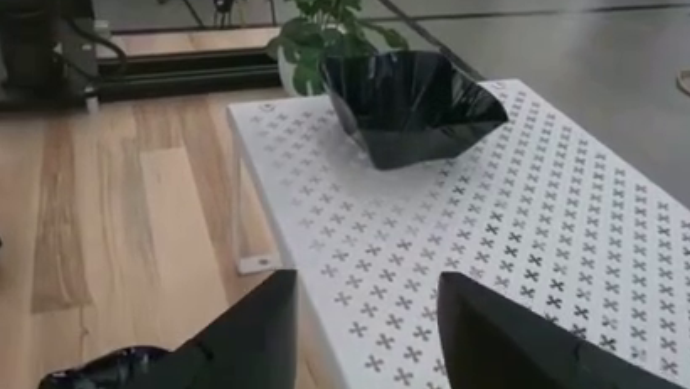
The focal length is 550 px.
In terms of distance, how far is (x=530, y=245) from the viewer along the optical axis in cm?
26.8

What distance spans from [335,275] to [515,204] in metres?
0.113

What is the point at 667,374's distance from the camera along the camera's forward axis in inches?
8.51

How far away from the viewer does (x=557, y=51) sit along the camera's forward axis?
309.5 cm

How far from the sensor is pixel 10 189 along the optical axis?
45.6 cm

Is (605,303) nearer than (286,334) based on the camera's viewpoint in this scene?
No

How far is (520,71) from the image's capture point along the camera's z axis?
111.84 inches

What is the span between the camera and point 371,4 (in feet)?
11.112

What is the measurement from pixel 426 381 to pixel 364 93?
18.3cm

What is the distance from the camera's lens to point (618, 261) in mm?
265

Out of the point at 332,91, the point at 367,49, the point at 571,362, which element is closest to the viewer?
the point at 571,362

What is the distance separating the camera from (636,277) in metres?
0.258

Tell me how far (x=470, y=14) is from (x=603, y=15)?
946 mm

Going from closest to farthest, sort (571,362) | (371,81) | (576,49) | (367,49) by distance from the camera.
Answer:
(571,362) → (371,81) → (367,49) → (576,49)

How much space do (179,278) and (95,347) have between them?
0.255 feet

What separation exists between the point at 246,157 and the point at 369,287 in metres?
0.115

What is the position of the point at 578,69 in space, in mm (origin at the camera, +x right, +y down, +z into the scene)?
(1217, -652, 2940)

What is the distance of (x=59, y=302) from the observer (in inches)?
14.60

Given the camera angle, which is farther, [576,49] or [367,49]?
[576,49]

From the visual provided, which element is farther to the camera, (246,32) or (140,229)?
(246,32)

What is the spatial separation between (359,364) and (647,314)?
131 millimetres

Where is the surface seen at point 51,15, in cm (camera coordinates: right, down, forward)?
(-29.1, -17.7, 52.6)

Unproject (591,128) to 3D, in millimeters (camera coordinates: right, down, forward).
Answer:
(1083, -289, 2476)
